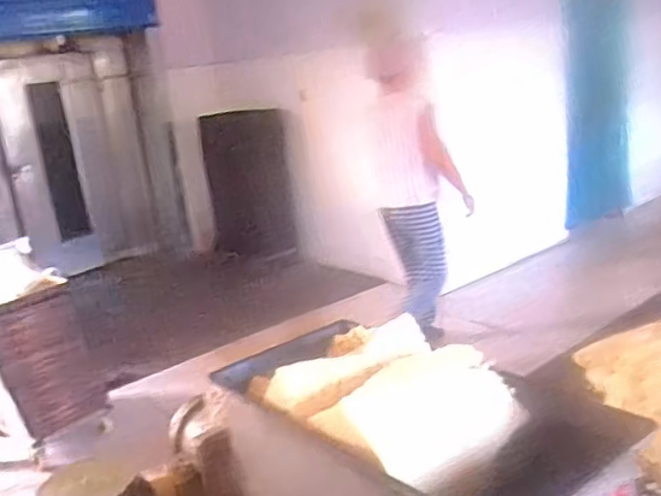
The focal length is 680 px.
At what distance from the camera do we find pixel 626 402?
1572 millimetres

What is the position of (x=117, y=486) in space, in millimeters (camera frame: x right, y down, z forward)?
(-279, 314, 878)

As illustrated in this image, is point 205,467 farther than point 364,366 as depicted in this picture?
Yes

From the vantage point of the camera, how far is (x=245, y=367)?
3.066ft

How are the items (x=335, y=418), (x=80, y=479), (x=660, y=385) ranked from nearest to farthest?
(x=335, y=418) < (x=80, y=479) < (x=660, y=385)

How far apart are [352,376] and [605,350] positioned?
1.128 meters

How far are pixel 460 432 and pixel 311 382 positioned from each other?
172mm

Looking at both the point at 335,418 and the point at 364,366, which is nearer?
the point at 335,418

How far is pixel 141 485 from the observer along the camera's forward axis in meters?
0.898

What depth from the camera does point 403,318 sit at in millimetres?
853

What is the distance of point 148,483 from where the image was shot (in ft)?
2.985

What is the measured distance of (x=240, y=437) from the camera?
2.832 feet

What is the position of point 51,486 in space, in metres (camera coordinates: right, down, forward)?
(-0.365, 0.313, 0.872)

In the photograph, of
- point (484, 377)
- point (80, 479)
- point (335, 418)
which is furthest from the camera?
point (80, 479)

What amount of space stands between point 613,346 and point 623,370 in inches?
2.64

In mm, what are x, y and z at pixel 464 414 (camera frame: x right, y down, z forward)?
(147, 183, 749)

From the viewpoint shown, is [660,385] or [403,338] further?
[660,385]

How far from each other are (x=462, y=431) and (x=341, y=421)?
14.1cm

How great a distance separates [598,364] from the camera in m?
1.706

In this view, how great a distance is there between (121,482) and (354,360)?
0.372m

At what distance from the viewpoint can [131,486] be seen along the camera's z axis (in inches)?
35.04

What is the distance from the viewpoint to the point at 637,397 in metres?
1.532

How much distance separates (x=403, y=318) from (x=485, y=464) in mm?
207
